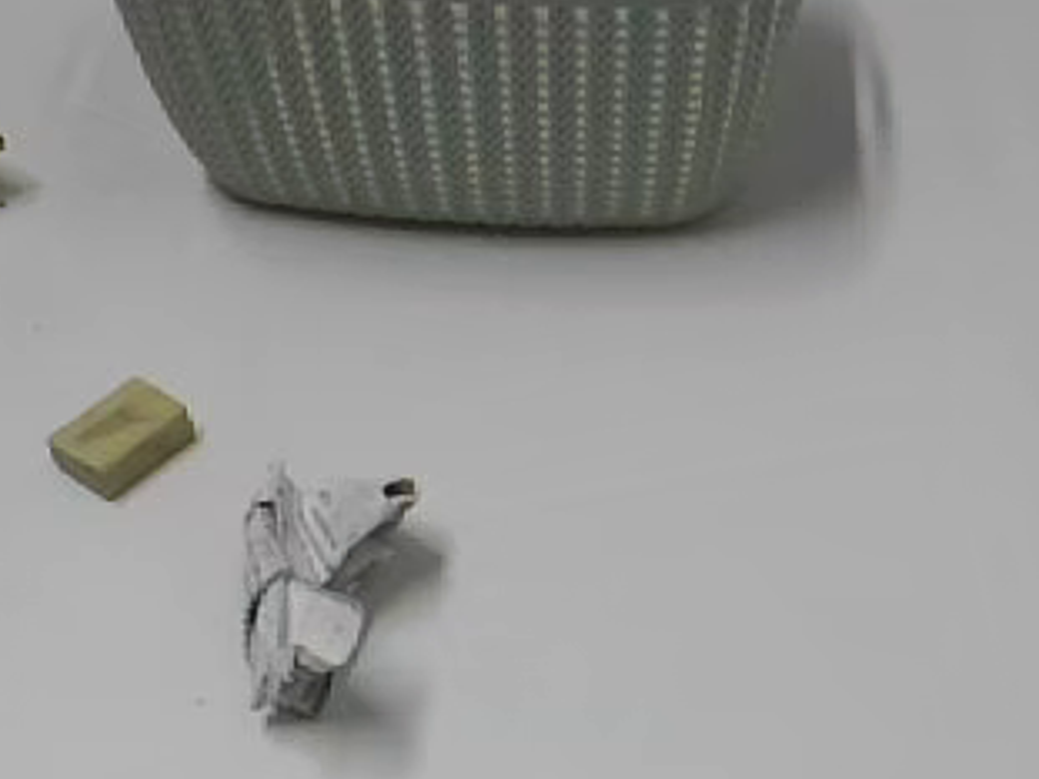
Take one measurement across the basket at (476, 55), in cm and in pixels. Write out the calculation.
True span ≈ 18.2 cm
Edges: (141, 56), (780, 56)
Span in pixels = 780 − 141 = 639 px
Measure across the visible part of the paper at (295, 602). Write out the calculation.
True span ≈ 6.2 cm
Edges: (257, 705), (342, 480)
Span in pixels = √((342 − 257)² + (705 − 480)²) = 241 px
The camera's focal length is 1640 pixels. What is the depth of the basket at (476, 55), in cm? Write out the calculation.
Distance = focal length × true span / span in pixels = 1640 × 18.2 / 639 = 46.7 cm
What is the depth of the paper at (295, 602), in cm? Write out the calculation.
Distance = focal length × true span / span in pixels = 1640 × 6.2 / 241 = 42.2 cm
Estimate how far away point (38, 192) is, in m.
0.516
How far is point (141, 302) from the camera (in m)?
0.486
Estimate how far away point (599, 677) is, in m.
0.408
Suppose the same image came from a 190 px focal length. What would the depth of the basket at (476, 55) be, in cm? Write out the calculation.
Distance = focal length × true span / span in pixels = 190 × 18.2 / 639 = 5.4 cm
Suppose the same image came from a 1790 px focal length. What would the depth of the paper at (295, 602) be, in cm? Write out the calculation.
Distance = focal length × true span / span in pixels = 1790 × 6.2 / 241 = 46.0 cm
